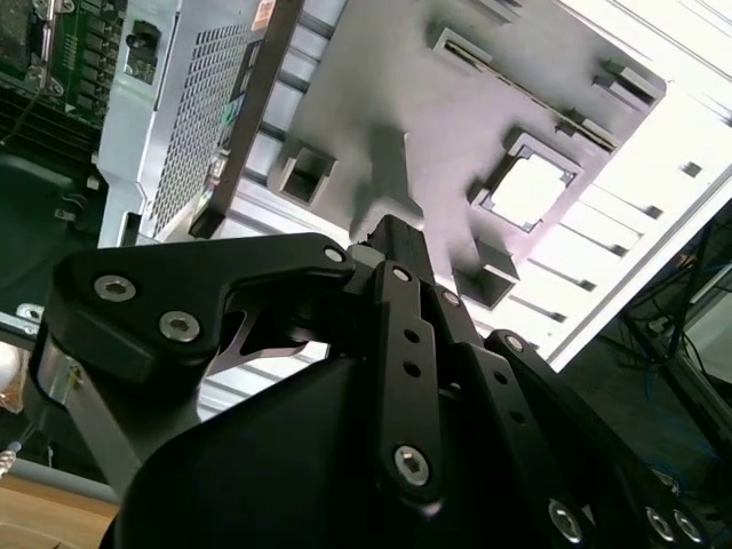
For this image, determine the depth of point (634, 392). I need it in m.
1.552 m.
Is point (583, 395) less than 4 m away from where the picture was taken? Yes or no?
Yes.
